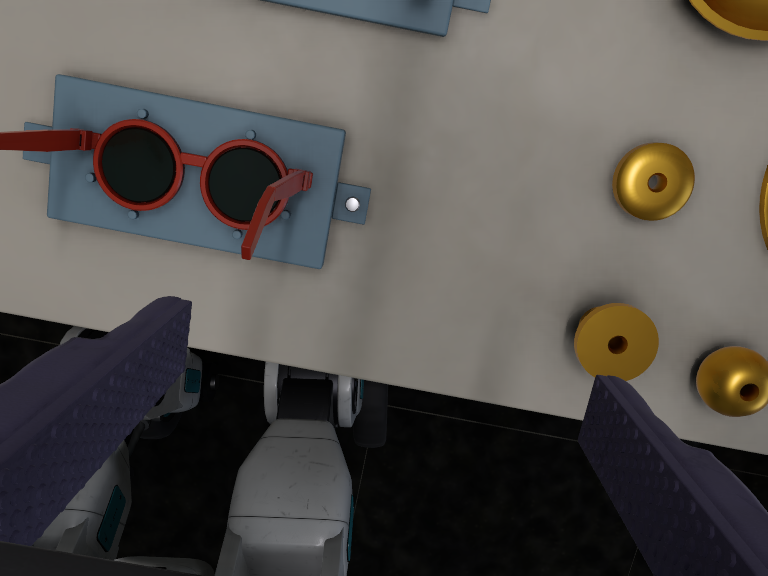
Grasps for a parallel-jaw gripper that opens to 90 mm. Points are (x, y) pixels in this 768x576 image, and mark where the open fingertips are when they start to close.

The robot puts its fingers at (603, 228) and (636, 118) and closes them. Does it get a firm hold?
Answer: No

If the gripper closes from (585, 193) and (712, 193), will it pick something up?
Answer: Yes

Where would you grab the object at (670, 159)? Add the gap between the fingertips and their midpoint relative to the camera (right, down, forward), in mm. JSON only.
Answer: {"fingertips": [[633, 234], [667, 125]], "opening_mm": 70, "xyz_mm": [168, -68, 409]}

